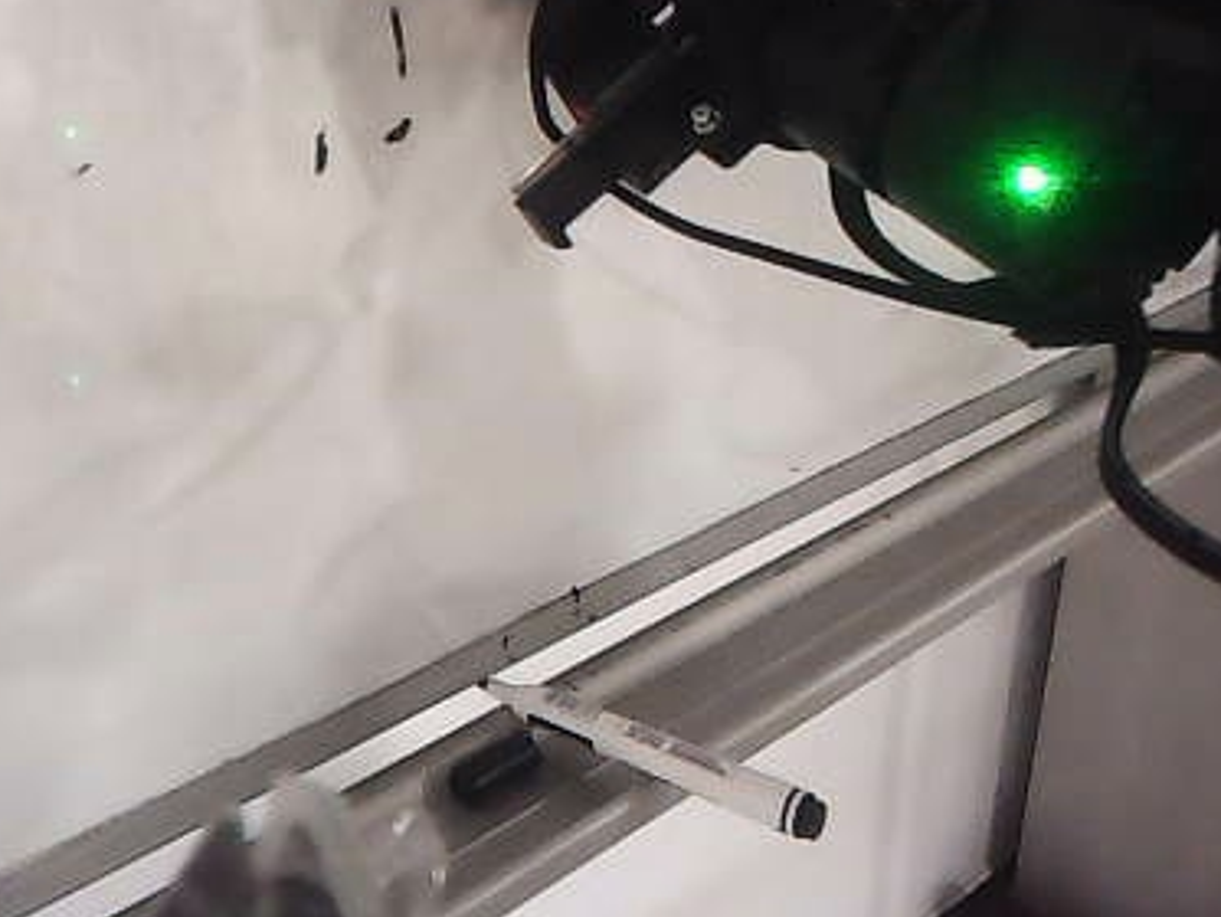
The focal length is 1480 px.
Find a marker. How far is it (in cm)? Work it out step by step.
Location: (741, 790)
Edges: (493, 682), (824, 825)
Size in pixels = √((824 − 493)² + (825 − 682)²) = 361 px
True size ≈ 12.3 cm
Depth = focal length × true size / size in pixels = 1480 × 12.3 / 361 = 50.4 cm
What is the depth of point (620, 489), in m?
0.574
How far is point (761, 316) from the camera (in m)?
0.593
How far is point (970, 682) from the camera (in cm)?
147.6
